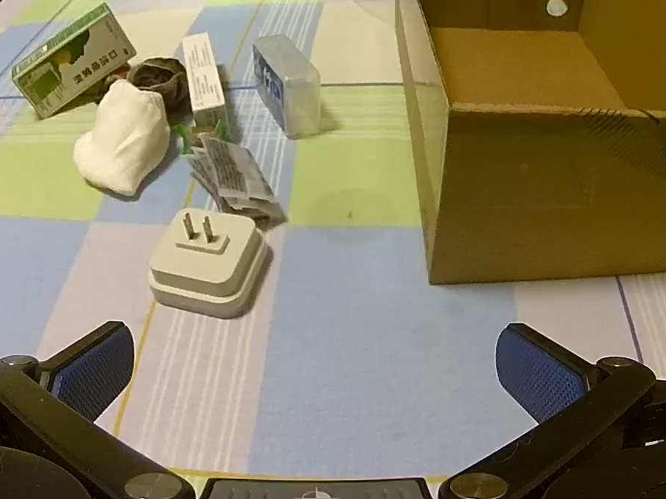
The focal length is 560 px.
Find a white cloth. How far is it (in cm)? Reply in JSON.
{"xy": [124, 144], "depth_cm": 40.5}
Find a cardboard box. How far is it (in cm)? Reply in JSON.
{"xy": [590, 131], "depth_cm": 25.3}
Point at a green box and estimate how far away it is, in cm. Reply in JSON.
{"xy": [92, 47], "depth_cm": 48.4}
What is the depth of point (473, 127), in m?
0.25
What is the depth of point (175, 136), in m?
0.46
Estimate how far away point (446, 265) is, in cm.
32.2
